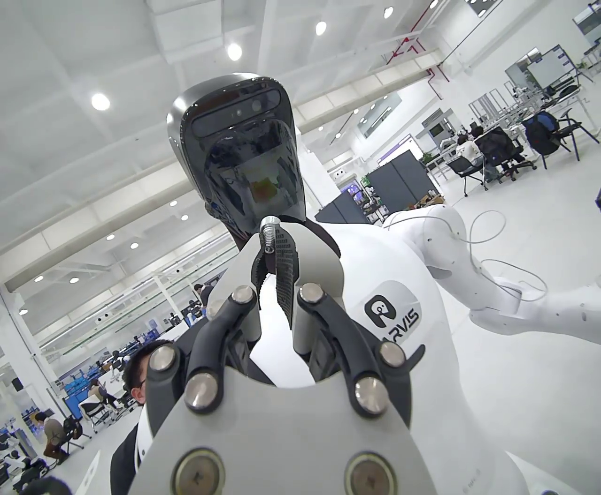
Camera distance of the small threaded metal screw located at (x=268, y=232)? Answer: 12.9 cm.
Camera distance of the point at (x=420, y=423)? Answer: 25.7 cm.
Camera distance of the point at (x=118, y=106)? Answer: 298.7 cm.
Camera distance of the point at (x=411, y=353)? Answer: 24.6 cm.
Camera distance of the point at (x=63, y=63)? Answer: 218.6 cm.
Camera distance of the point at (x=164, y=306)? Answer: 565.1 cm.
